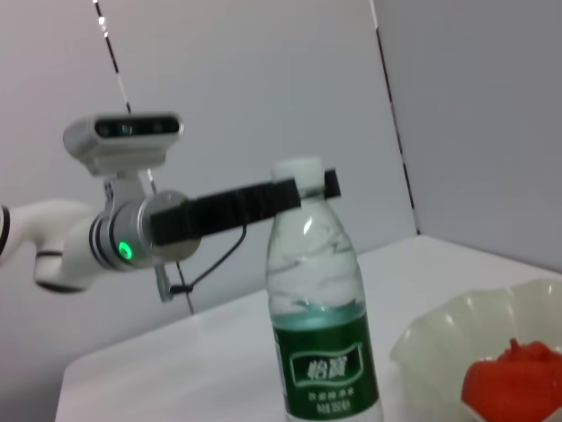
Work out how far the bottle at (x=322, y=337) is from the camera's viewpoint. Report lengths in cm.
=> 31.4
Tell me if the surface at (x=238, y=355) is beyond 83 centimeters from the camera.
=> No.
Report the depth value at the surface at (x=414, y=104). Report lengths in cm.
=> 84.7
